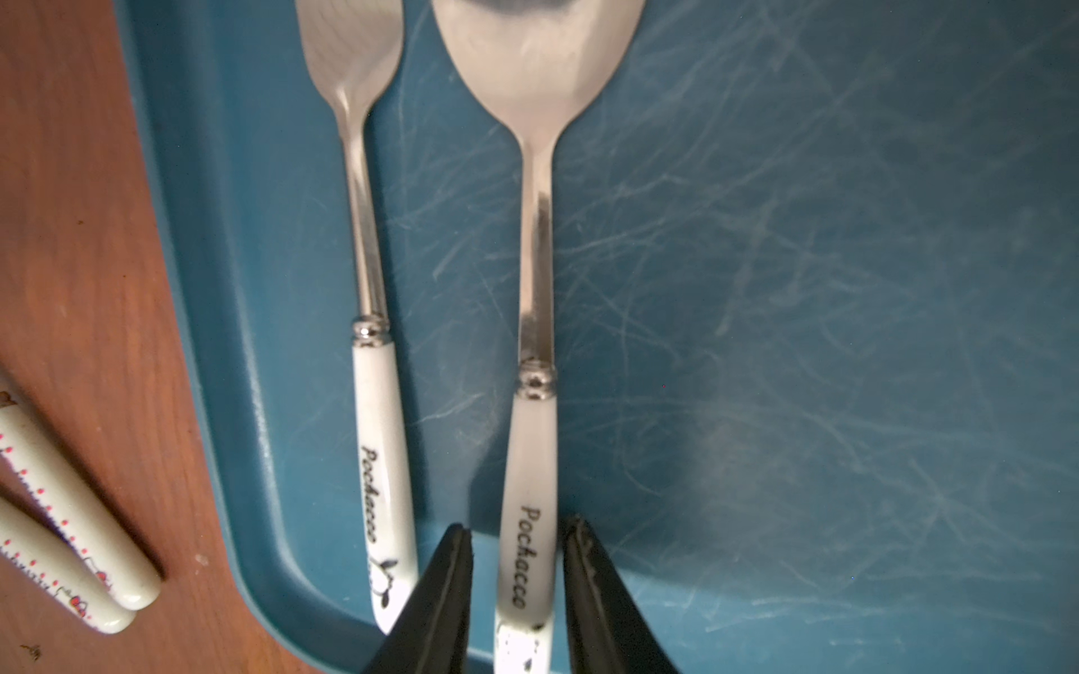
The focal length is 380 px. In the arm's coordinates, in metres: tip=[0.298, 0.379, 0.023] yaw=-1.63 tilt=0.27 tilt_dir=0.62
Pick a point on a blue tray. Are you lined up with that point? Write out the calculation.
Blue tray: pixel (818, 176)
Where the gripper would land: (524, 546)
Offset right in the picture ≈ 0.054 m
Offset up in the picture ≈ 0.081 m
Picture right, in the arm's axes = (cos(yaw), sin(yaw)) = (cos(-1.63), sin(-1.63)) = (-0.059, -0.998)
Picture up, in the arm's axes = (-sin(yaw), cos(yaw)) = (0.998, -0.059)
Move = offset right × picture right + offset up × picture up = 0.054 × (-0.059, -0.998) + 0.081 × (0.998, -0.059) = (0.078, -0.059) m
New position = tip + move = (0.298, 0.379) + (0.078, -0.059) = (0.376, 0.320) m
Length of the move = √(0.078² + (-0.059)²) = 0.098 m
Lined up (within 0.02 m)? 0.098 ≥ 0.02, so no
